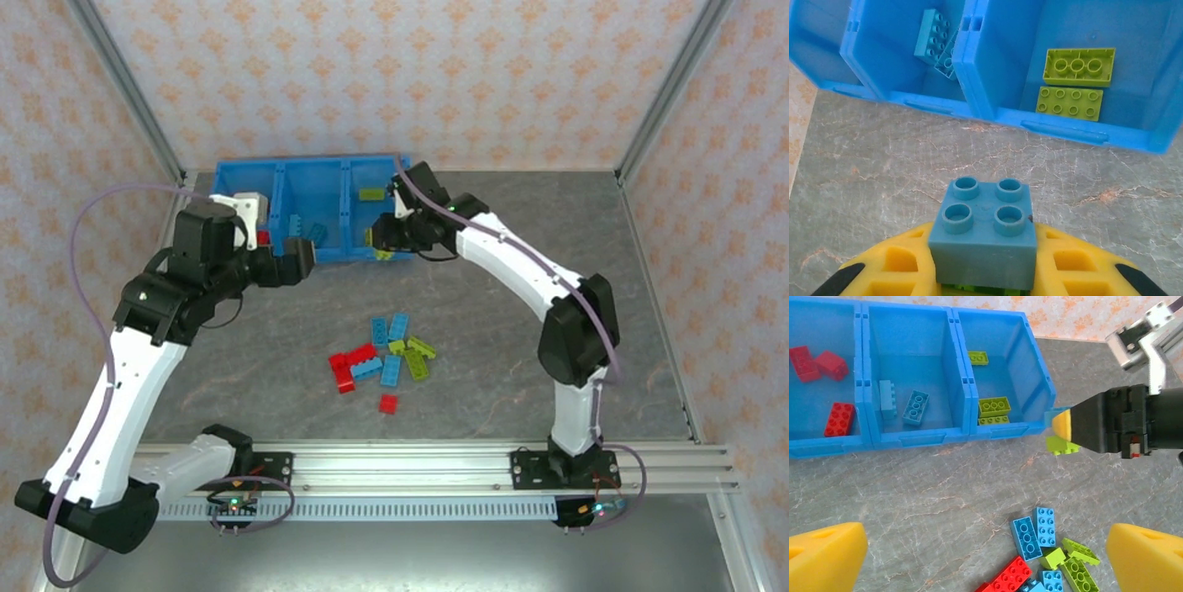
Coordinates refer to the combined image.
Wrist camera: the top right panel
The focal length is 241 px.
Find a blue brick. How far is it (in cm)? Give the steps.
Location: (985, 231)
Endpoints: (932, 227), (1035, 235)
Size in the image = √((1035 − 932)² + (235 − 227)²) = 103 px
Real size ≈ 3.2 cm
Distance from the camera = focal length × real size / size in the image = 241 × 3.2 / 103 = 7.5 cm
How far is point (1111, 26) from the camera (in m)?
0.245
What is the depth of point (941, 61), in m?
0.311
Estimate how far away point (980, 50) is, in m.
0.187
